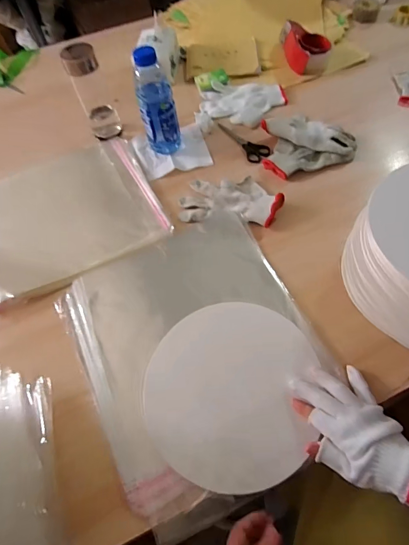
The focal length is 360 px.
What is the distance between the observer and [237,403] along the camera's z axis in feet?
1.630

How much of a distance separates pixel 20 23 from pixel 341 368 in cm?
246.5

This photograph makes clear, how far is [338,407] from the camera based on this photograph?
1.465 feet

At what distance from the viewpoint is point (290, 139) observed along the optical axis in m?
0.724

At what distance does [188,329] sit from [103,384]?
13.9cm

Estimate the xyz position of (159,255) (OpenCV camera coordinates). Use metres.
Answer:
(-0.077, -0.031, 0.626)

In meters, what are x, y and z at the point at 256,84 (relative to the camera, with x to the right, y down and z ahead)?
(0.123, -0.448, 0.831)

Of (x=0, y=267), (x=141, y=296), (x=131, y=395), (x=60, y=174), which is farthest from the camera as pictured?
(x=60, y=174)

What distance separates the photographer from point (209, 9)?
3.357ft

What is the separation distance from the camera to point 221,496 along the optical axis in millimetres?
451

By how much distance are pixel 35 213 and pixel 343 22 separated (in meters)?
0.947

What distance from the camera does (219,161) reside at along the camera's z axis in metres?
0.735

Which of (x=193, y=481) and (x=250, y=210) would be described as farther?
(x=250, y=210)

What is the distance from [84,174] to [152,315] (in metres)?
0.403

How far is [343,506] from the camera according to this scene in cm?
48.1

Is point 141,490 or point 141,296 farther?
point 141,296

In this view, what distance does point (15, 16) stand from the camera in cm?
187.9

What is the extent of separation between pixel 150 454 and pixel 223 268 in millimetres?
283

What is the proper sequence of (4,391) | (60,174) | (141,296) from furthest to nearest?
(60,174) > (141,296) > (4,391)

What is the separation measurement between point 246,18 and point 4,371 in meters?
1.050

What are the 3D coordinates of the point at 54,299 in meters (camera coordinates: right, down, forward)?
(-0.245, 0.043, 0.606)

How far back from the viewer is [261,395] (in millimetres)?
494

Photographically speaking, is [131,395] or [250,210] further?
[250,210]
